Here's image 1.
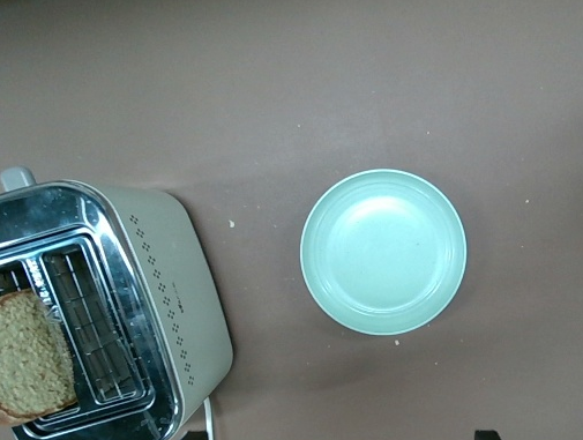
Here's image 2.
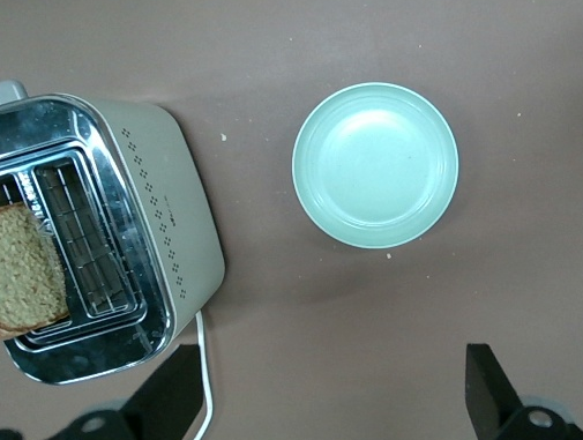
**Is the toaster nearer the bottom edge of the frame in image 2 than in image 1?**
no

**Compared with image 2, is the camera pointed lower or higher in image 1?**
higher

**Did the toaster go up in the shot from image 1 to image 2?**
yes

